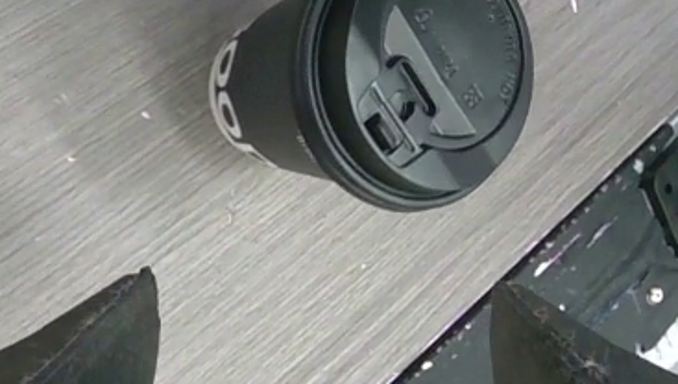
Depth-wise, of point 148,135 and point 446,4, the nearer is point 446,4.
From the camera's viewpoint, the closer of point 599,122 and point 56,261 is point 56,261.
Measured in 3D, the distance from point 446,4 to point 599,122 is twenty-four centimetres.
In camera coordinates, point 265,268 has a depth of thirty-five centimetres.
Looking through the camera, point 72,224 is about thirty-one centimetres away.
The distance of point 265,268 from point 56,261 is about nine centimetres.
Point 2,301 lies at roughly thirty centimetres from the camera.
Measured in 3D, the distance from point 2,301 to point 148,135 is eight centimetres.
